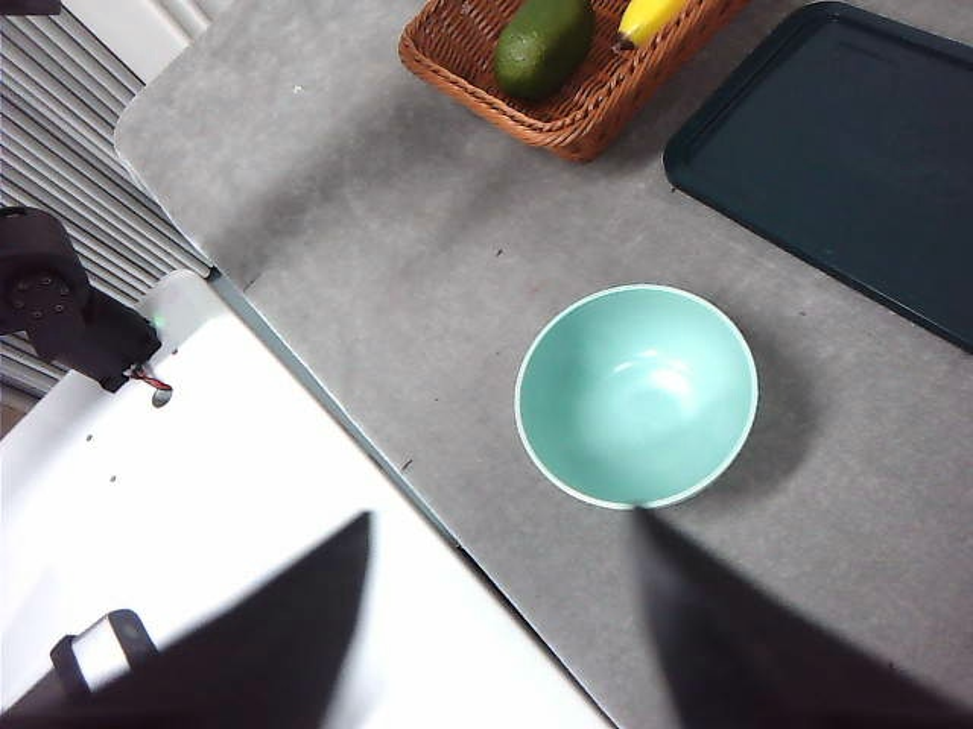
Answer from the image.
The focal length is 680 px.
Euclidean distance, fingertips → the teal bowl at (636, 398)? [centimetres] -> 27.9cm
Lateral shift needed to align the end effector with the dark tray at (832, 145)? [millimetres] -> 201mm to the right
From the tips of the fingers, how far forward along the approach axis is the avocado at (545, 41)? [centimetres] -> 39.9cm
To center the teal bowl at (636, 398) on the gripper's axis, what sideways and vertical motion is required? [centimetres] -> 7.8cm to the right; 8.9cm down
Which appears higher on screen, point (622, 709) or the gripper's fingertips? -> the gripper's fingertips
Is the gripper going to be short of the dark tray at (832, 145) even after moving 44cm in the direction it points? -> no
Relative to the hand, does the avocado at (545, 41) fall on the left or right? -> right
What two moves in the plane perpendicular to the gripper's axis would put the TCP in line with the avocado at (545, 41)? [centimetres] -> 3.1cm to the right; 10.6cm up
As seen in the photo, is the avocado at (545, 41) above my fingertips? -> yes
